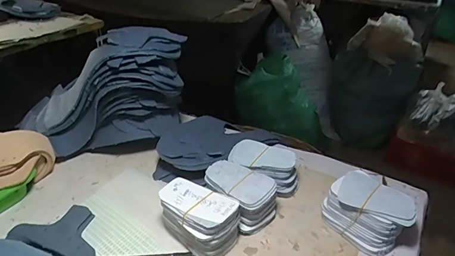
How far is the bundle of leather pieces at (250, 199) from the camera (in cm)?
53.4
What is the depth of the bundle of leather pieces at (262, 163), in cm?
58.3
